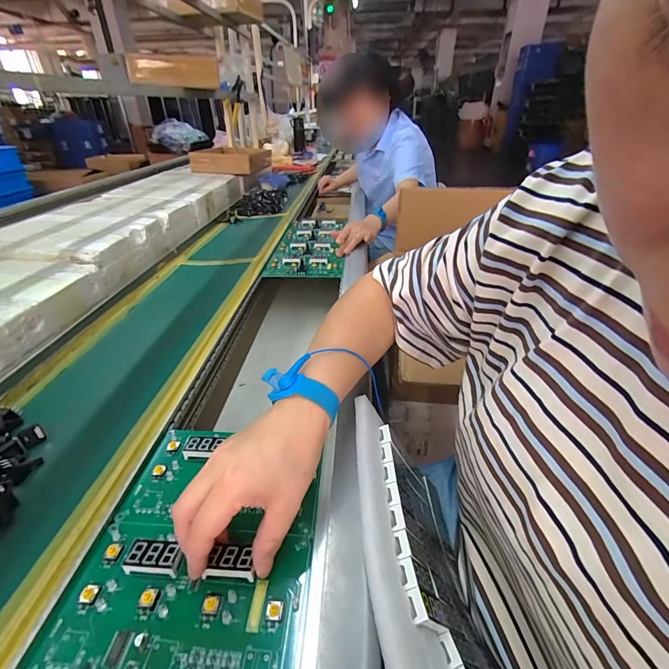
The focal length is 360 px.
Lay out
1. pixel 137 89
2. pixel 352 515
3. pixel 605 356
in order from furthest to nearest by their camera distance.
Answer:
pixel 137 89
pixel 352 515
pixel 605 356

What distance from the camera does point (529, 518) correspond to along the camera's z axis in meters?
0.231

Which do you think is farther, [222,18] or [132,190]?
[222,18]

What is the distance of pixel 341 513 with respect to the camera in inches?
12.05

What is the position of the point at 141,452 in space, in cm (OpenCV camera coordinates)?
(-19.0, 11.5, 36.1)

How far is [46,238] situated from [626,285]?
88.8cm

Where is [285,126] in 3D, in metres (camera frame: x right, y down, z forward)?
(-0.294, -1.243, 2.133)

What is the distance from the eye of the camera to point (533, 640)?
280 mm

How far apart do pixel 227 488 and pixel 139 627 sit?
110 mm

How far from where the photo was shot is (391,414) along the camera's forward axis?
0.772 m

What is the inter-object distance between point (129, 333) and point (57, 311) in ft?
0.378

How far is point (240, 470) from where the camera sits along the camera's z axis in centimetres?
24.7

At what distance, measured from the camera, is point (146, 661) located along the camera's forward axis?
0.233 meters

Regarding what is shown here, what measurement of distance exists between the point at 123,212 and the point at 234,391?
0.598m

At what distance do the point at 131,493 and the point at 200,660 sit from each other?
15.0cm

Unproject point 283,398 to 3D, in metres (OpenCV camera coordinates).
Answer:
(-0.043, 0.053, 0.305)

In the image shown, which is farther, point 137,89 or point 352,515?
point 137,89

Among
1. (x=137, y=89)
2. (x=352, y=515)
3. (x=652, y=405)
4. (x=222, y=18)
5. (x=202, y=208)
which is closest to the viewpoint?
(x=652, y=405)

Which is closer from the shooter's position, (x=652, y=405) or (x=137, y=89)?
(x=652, y=405)

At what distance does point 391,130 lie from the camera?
3.751ft

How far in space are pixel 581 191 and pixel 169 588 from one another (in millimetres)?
387

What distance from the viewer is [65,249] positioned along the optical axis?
0.652 metres

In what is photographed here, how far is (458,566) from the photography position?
39.2 cm
